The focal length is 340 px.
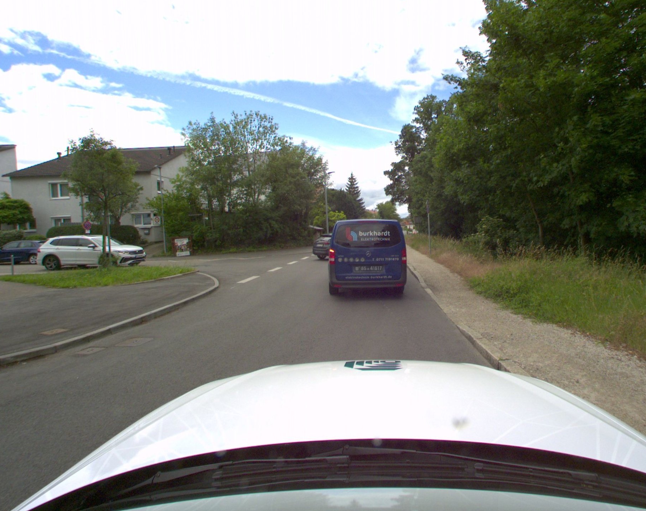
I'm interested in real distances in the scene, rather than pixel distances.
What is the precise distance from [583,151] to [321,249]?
12.5m

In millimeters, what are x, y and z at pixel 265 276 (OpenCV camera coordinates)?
(-1909, 696, 12493)

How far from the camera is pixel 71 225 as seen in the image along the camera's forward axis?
96.1 ft

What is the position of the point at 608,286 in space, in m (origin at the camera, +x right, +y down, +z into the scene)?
(5.28, 0.57, 5.78)

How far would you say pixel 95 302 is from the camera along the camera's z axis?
8.27 m

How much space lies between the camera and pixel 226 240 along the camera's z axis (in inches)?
1074

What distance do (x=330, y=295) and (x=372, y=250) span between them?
5.50 feet

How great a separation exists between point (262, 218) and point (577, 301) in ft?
82.2

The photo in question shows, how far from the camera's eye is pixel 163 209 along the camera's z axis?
26.4 metres

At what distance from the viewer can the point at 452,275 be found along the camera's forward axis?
419 inches

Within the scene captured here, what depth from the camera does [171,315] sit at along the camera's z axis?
281 inches

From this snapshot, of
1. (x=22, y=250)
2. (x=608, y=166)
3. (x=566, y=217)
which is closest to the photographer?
(x=608, y=166)

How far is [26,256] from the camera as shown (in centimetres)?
2256

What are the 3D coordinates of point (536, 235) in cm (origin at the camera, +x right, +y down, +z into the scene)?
(882, -80, 1316)

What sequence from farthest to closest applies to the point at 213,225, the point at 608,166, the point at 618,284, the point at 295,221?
1. the point at 295,221
2. the point at 213,225
3. the point at 608,166
4. the point at 618,284

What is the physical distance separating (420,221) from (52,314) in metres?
37.7

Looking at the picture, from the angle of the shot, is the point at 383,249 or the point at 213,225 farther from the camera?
the point at 213,225

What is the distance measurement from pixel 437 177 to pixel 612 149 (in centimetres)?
1302

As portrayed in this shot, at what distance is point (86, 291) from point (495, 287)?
33.7 feet

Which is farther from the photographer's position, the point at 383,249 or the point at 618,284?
the point at 383,249

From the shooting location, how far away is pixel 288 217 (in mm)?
34692

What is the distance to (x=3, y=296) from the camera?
10185 mm

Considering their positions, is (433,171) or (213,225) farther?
(213,225)
